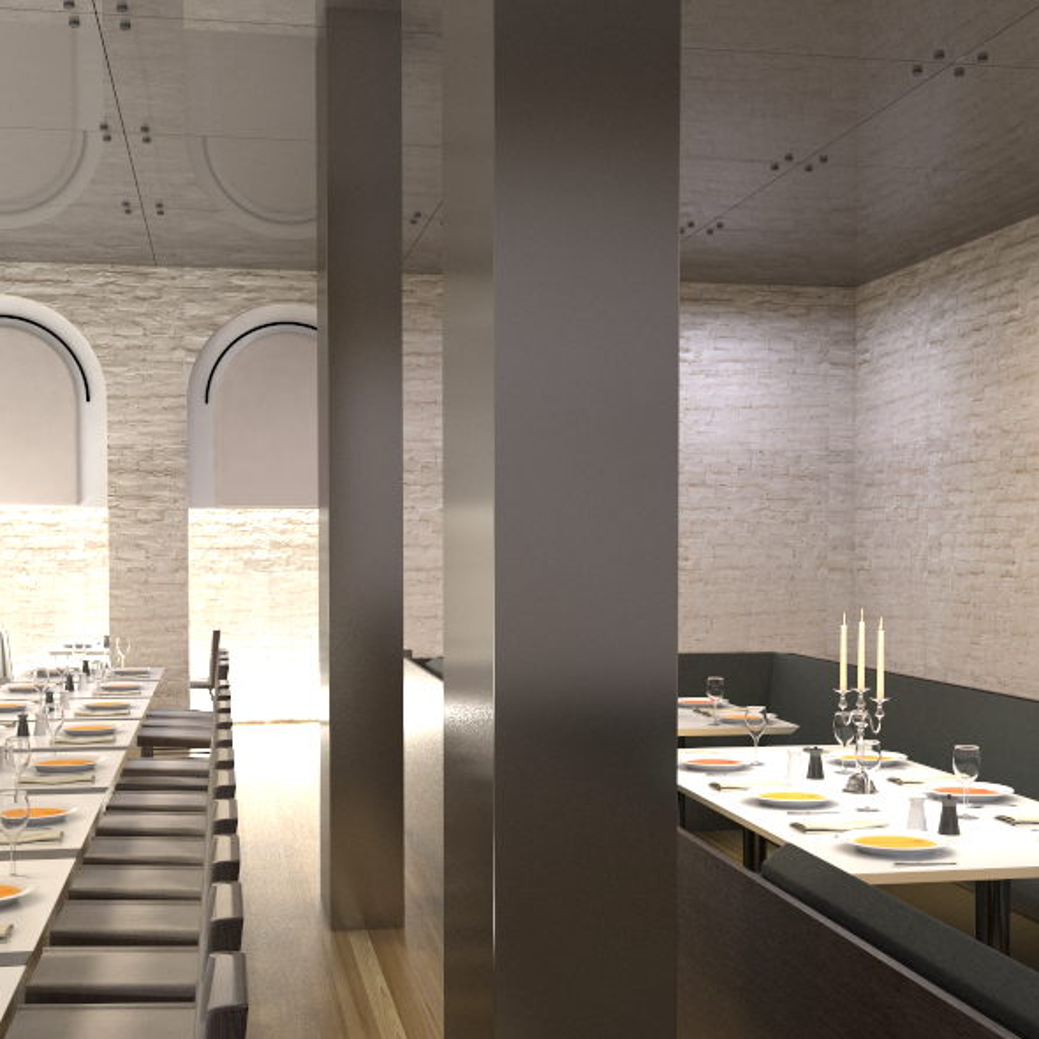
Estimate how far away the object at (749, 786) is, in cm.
564.4
